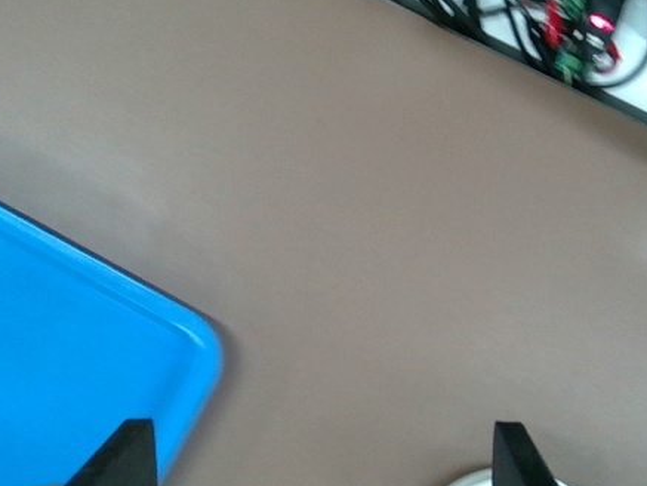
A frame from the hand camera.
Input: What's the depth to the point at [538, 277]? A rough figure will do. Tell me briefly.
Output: Around 45 centimeters.
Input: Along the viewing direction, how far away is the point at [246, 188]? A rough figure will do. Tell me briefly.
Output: 45 centimeters.
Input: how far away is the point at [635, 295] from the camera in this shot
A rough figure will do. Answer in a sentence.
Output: It's 45 centimeters away.
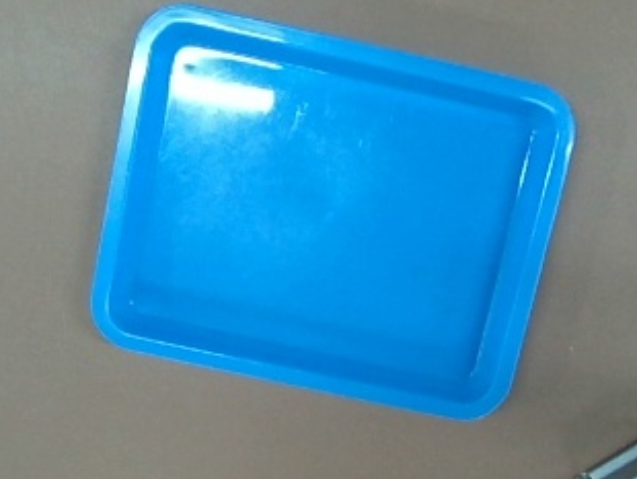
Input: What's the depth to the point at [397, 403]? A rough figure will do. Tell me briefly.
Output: Around 62 centimeters.
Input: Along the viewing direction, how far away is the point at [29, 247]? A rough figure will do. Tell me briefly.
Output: 64 centimeters.
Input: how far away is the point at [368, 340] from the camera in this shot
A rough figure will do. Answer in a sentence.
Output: It's 65 centimeters away.
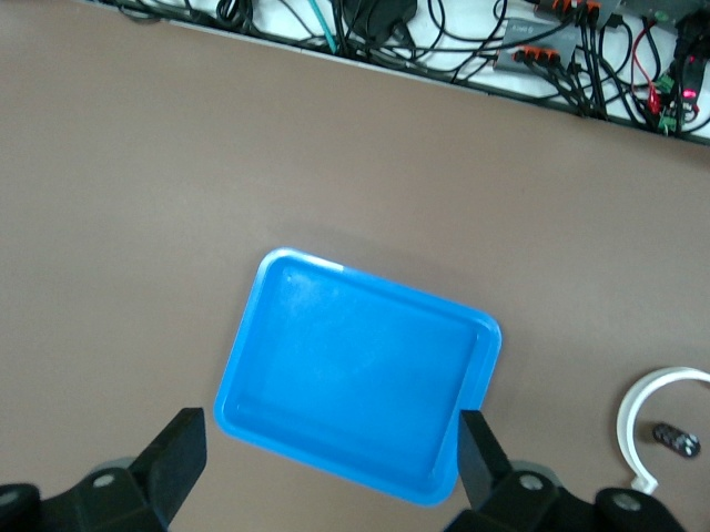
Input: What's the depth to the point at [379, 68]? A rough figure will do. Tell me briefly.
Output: Around 60 centimeters.
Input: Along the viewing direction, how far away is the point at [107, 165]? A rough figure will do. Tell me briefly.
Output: 62 centimeters.
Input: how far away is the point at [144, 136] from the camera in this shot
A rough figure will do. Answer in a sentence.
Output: It's 62 centimeters away.
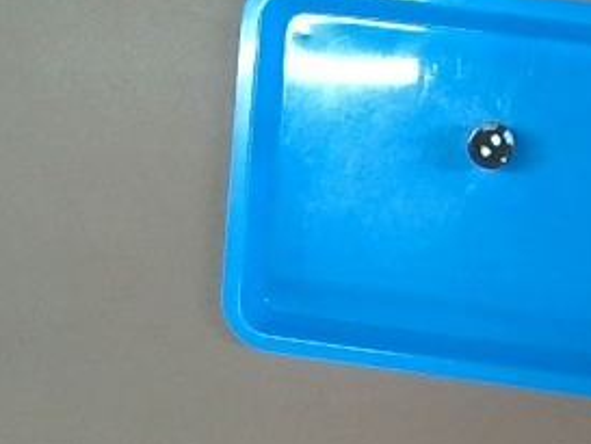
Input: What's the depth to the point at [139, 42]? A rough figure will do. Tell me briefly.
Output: Around 64 centimeters.
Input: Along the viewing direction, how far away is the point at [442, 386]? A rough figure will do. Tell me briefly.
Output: 61 centimeters.
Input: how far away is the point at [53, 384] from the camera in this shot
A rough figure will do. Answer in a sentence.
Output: It's 69 centimeters away.
